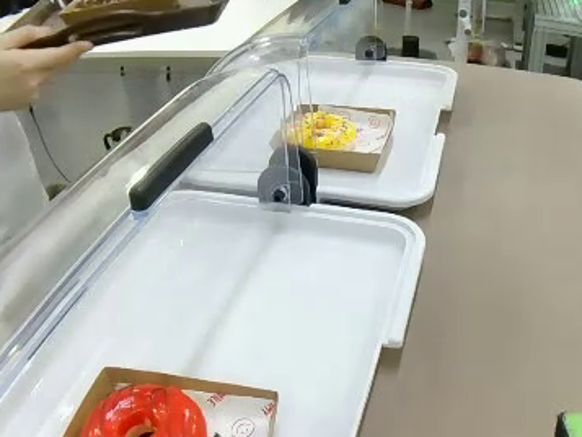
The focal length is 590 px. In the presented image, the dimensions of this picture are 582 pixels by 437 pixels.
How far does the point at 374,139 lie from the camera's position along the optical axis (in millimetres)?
770

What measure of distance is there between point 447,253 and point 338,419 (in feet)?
0.779

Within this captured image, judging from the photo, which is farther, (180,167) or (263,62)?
(263,62)

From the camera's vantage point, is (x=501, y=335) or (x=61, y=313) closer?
(x=61, y=313)

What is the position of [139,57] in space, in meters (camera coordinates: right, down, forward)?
(-0.353, -0.374, 1.312)

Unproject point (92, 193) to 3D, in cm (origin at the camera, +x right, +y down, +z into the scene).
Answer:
(-13.1, -1.8, 37.4)

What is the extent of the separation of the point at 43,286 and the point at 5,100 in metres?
0.313

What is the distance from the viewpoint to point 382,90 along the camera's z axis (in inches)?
36.64

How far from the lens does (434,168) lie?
67.8cm

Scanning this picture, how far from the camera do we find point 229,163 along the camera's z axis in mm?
736

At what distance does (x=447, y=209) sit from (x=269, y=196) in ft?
0.664

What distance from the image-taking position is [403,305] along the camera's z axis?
490 millimetres

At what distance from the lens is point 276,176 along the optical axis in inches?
24.03

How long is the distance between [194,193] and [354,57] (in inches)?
21.24

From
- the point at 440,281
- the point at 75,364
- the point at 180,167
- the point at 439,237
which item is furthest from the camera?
the point at 439,237

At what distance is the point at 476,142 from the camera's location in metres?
0.790

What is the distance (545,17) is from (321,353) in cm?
208.6

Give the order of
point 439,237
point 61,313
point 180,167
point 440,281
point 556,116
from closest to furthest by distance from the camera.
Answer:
point 61,313 < point 180,167 < point 440,281 < point 439,237 < point 556,116

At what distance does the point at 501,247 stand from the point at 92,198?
416 mm

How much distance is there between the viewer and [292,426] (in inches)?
16.43

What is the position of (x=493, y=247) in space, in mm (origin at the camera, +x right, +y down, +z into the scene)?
(211, 28, 592)

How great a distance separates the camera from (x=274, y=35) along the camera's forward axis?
2.006 feet

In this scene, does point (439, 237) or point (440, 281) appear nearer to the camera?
point (440, 281)
